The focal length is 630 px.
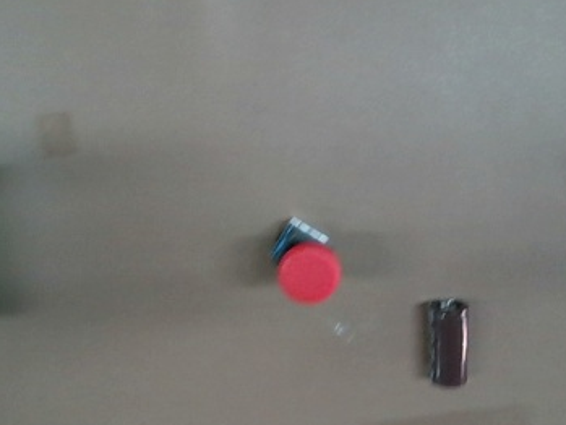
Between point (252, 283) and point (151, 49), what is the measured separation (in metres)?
0.177

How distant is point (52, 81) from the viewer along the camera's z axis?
427 mm

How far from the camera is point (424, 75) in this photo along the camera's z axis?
0.441m

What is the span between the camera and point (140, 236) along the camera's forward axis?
0.450m

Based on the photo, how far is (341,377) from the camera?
1.574ft

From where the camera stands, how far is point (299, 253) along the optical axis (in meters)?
0.383

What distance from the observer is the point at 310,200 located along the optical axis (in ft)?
1.486

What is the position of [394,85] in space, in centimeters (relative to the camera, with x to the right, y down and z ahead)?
(7.7, -8.8, 44.1)

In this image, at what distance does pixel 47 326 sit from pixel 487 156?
344 millimetres

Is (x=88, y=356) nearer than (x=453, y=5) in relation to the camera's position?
No

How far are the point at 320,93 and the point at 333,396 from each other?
0.230 meters

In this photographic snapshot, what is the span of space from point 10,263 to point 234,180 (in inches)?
6.74

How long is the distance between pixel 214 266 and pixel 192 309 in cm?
3.6

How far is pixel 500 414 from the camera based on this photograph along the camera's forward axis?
1.620 ft

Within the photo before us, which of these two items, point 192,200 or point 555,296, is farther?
point 555,296

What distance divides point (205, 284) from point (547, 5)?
309 mm

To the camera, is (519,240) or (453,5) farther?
(519,240)

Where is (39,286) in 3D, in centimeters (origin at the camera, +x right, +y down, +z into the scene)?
(-17.6, 5.4, 45.2)

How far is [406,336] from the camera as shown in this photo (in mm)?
476

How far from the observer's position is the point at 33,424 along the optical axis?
1.546 ft

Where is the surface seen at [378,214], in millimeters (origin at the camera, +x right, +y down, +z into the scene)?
(69, 2, 458)
